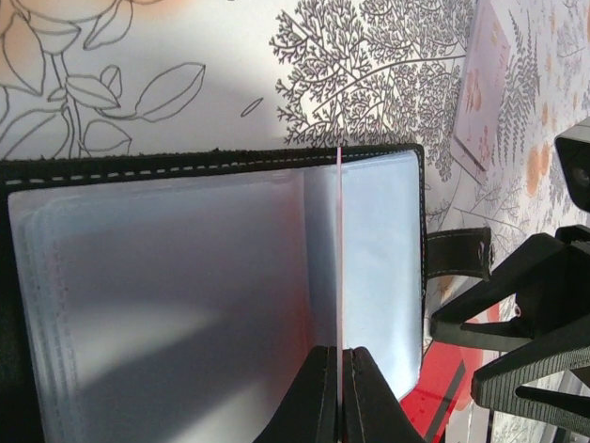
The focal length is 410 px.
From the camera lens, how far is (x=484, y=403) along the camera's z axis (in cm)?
15.6

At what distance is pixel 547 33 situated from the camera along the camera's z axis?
31.4cm

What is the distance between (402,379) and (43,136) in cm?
14.7

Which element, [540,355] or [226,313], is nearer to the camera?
[226,313]

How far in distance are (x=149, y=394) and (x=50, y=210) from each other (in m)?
0.044

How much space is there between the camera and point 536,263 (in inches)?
7.31

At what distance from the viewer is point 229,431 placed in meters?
0.108

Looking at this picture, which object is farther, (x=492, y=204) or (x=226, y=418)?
(x=492, y=204)

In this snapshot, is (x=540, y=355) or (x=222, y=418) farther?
(x=540, y=355)

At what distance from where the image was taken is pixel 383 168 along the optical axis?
139 mm

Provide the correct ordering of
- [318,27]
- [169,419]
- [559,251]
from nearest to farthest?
[169,419]
[318,27]
[559,251]

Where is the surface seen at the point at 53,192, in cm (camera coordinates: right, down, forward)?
(-4.2, -0.5, 7.4)

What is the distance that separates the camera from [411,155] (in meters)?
0.152

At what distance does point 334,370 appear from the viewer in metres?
0.082

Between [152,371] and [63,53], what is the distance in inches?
2.56

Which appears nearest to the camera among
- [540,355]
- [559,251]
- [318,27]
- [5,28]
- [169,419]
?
[5,28]

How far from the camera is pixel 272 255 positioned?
0.112 metres

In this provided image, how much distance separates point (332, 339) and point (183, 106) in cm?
8.1

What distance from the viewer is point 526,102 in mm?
286

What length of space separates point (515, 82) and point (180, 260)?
26.5cm

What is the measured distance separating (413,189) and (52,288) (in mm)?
121

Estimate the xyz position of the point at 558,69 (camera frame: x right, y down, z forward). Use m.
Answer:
(0.244, -0.141, 0.353)

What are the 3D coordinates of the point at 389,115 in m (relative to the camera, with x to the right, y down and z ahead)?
(0.037, -0.041, 0.155)
